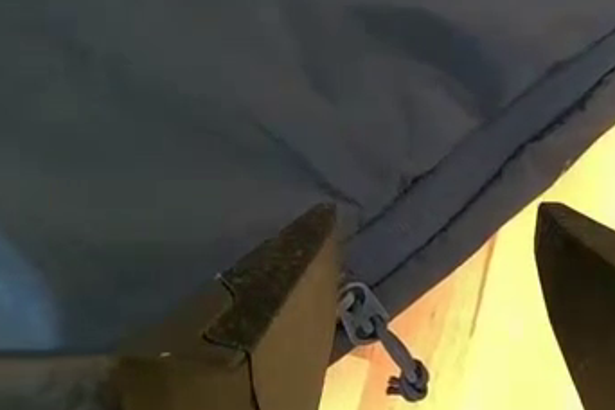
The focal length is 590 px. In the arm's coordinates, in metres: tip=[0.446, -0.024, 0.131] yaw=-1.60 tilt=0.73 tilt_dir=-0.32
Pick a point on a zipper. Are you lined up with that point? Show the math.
Zipper: at (364, 317)
Where the gripper would land if lowered straight down: (378, 266)
Error right in the picture ≈ -0.007 m
Error up in the picture ≈ -0.014 m
Picture right, in the arm's axes = (cos(yaw), sin(yaw)) = (cos(-1.60), sin(-1.60)) = (-0.029, -1.000)
Picture up, in the arm's axes = (-sin(yaw), cos(yaw)) = (1.000, -0.029)
Move = error right · picture right + error up · picture up = -0.007 · (-0.029, -1.000) + (-0.014) · (1.000, -0.029) = (-0.014, 0.007) m
New position = tip + move = (0.446, -0.024) + (-0.014, 0.007) = (0.432, -0.017) m
Distance to move = √((-0.014)² + 0.007²) = 0.016 m
Lined up (within 0.02 m)? 0.016 < 0.02, so yes
